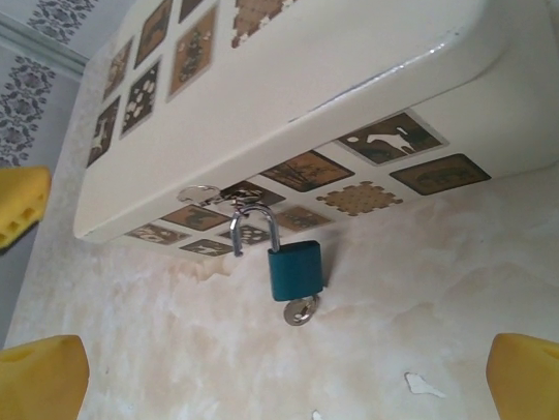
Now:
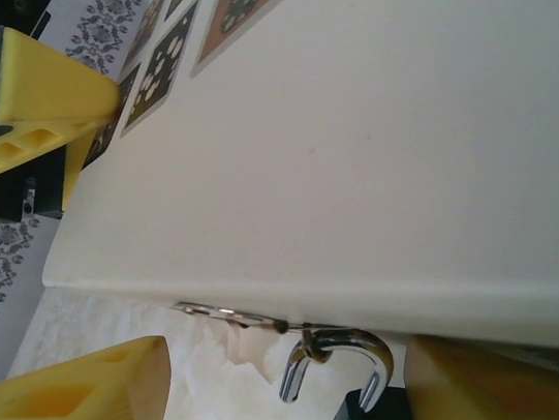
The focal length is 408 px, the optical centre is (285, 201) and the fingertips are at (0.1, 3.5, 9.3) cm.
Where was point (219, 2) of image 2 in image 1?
[175, 64]
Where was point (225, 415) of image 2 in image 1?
[205, 310]
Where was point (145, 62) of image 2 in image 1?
[124, 95]
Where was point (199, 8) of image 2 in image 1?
[162, 65]
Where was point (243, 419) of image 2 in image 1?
[217, 304]
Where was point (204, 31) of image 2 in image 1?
[168, 79]
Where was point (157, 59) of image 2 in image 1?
[136, 93]
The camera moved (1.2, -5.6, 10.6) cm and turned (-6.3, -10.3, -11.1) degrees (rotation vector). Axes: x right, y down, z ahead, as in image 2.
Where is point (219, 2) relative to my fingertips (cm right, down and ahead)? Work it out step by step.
Same point in image 1: (175, 64)
Lens distortion: small
Corrected for the turn = (175, 64) rotated by (6.3, 10.3, 11.1) degrees = (280, 4)
Shift in x = 280 - 219 = 61 px
Pixels from centre = 280 - 285 = -5 px
Depth = (focal length · move right - pixels from centre · move ahead) / shift = (408 · 1.2 - (-5) · 10.6) / 61 = (489.6 - (-53)) / 61 = 542.6 / 61 = 8.9 cm
Right of the camera = (x - centre x) · depth / focal length = (219 - 285) · 8.9 / 408 = -1.4 cm
Down from the camera = (y - centre y) · depth / focal length = (2 - 201) · 8.9 / 408 = -4.3 cm
From the fingertips = (right, down, depth) - fingertips = (-1.4, -4.3, 8.9) - (0.1, 3.5, 9.3) = (-1.5, -7.8, -0.4) cm
Would closing now pinch that exact spot? no
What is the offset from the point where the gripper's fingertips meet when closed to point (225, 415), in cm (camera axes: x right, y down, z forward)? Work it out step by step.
Same point in image 1: (205, 310)
Lens distortion: small
Corrected for the turn = (205, 310) rotated by (6.3, 10.3, 11.1) degrees = (266, 252)
Shift in y = 252 - 415 = -163 px
Pixels from centre = 252 - 201 = 51 px
Depth = (focal length · move down - pixels from centre · move ahead) / shift = (408 · (-5.6) - 51 · 10.6) / (-163) = (-2284.8 - 540.6) / (-163) = -2825.4 / (-163) = 17.3 cm
Right of the camera = (x - centre x) · depth / focal length = (225 - 285) · 17.3 / 408 = -2.5 cm
Down from the camera = (y - centre y) · depth / focal length = (415 - 201) · 17.3 / 408 = 9.1 cm
From the fingertips = (right, down, depth) - fingertips = (-2.5, 9.1, 17.3) - (0.1, 3.5, 9.3) = (-2.6, 5.6, 8.0) cm
Would closing now pinch that exact spot? no
